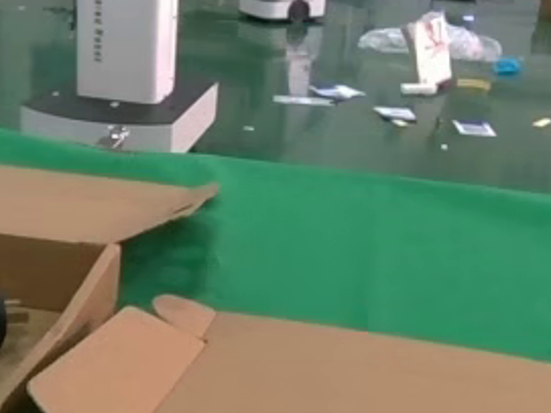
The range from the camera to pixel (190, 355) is 0.44 meters.
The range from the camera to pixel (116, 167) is 0.75 meters.
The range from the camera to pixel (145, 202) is 0.62 meters.
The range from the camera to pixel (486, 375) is 0.45 meters.
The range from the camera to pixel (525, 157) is 3.36 meters.
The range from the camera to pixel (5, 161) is 0.74 meters.
